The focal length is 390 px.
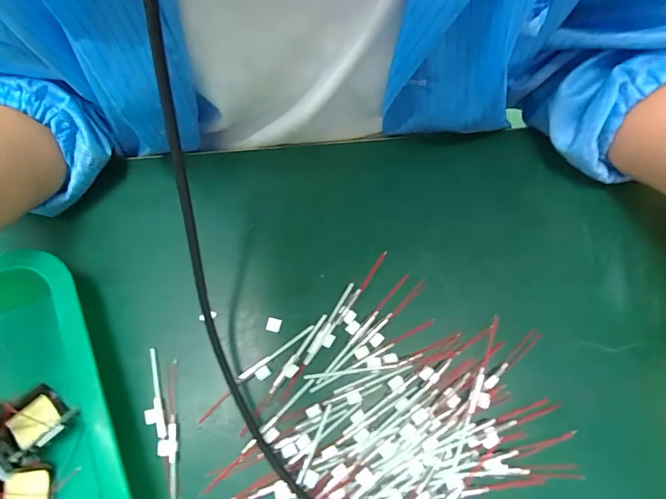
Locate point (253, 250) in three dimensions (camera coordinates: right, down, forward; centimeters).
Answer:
(-5.6, 0.1, 27.5)

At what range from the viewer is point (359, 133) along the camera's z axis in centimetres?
29.6

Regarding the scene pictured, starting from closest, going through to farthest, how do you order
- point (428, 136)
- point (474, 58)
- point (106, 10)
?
point (106, 10) < point (474, 58) < point (428, 136)

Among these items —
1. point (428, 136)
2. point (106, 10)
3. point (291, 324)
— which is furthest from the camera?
point (428, 136)

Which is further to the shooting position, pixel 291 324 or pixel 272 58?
pixel 291 324

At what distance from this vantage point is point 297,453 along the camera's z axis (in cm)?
22.4

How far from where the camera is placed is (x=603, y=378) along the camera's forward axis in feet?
0.820

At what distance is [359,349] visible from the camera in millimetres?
248

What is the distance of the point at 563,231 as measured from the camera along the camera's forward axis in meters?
0.281

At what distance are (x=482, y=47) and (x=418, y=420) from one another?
0.205 m

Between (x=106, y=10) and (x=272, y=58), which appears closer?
(x=106, y=10)

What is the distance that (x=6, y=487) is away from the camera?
213mm

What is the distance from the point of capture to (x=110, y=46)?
0.198m

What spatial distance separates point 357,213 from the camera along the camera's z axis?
0.288 meters

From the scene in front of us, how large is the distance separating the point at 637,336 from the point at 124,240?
345 millimetres

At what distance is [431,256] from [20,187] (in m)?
0.259

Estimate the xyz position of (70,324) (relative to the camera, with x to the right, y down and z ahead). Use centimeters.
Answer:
(-15.9, 4.5, 22.6)

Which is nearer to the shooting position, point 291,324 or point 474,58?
point 474,58

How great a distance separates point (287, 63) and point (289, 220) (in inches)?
3.92

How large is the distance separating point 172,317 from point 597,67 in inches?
12.35

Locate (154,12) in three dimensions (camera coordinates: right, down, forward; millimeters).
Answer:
(-71, -94, 161)

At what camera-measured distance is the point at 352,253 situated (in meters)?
0.275

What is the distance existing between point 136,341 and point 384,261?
172mm
